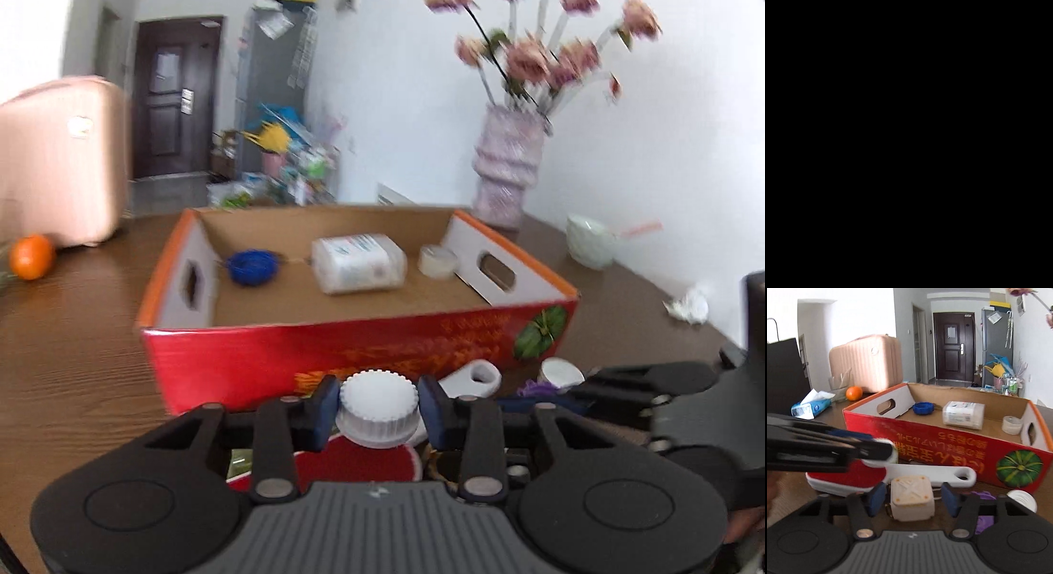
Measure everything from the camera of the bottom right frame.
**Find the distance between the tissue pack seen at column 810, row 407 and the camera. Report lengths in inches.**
17.8 inches.

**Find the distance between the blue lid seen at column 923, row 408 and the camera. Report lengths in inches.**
15.4 inches.

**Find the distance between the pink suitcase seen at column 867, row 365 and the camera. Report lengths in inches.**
22.6 inches.

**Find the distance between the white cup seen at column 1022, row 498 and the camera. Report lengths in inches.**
5.5 inches.

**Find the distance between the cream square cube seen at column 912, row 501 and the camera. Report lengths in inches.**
5.1 inches.

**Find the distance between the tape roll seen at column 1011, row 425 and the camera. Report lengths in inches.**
11.5 inches.

